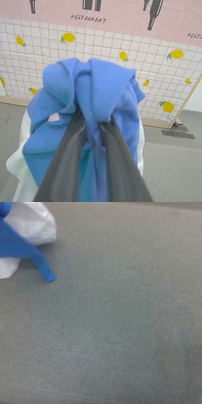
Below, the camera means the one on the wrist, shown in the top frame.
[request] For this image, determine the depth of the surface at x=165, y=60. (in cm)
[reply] I'd say 76.8 centimeters.
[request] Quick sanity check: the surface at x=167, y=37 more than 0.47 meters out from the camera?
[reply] yes
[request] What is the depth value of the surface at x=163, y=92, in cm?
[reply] 88.3 centimeters.
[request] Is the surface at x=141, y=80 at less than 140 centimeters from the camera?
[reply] yes
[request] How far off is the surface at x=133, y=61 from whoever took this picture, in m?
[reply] About 0.773 meters.
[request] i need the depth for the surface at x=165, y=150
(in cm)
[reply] It's roughly 46.8 centimeters from the lens.
